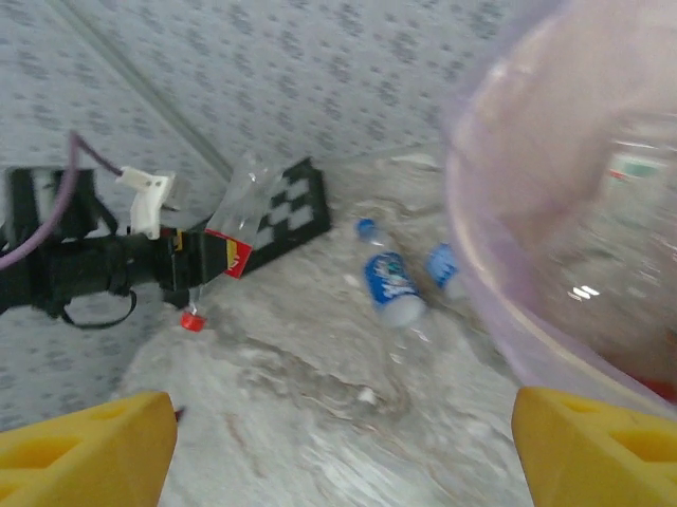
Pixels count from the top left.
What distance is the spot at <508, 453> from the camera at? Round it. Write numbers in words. Thirty-eight centimetres
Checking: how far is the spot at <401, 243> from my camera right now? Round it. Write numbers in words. Sixty centimetres
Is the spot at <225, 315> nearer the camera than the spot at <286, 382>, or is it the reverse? The spot at <286, 382>
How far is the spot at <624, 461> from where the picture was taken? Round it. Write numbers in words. Six centimetres
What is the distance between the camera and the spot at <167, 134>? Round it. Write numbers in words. Ninety centimetres
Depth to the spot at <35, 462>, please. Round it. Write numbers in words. Seven centimetres
